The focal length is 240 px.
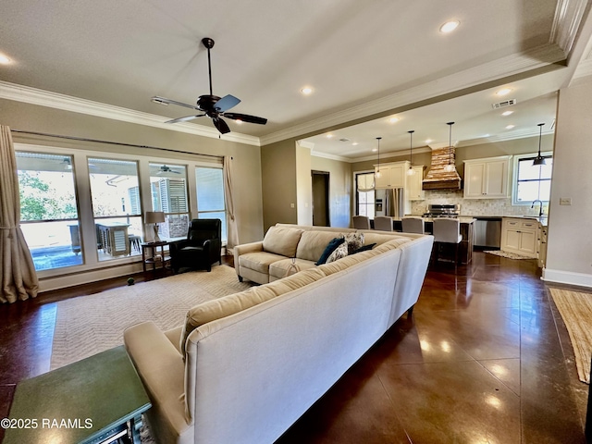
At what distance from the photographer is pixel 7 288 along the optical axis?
3.26m

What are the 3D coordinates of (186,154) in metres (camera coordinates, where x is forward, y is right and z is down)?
(5.13, -2.35, -1.46)

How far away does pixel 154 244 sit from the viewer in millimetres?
4348

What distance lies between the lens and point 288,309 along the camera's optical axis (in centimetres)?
101

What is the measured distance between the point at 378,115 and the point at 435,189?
3.81m

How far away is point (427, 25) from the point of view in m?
2.35

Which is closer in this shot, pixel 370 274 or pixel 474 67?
pixel 370 274

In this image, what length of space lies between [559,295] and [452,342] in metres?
2.16

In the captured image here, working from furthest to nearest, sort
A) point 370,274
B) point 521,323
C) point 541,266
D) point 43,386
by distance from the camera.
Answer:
point 541,266, point 521,323, point 370,274, point 43,386

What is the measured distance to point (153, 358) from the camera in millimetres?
1077

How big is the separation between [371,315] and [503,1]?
2932 mm

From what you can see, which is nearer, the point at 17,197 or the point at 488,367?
the point at 488,367

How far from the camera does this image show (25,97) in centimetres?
342

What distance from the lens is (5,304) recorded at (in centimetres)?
321

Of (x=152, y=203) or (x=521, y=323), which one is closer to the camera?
(x=521, y=323)

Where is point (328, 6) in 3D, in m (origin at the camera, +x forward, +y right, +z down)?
(2.12, 0.29, -1.91)

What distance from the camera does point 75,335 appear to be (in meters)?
2.42

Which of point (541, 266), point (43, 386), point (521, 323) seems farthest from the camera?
point (541, 266)

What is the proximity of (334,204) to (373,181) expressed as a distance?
158cm

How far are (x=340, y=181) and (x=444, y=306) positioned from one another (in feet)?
20.1

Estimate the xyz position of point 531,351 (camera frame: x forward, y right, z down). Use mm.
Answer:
(2020, 1988, 1090)

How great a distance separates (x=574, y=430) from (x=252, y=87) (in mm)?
4433

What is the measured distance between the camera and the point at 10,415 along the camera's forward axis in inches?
29.3
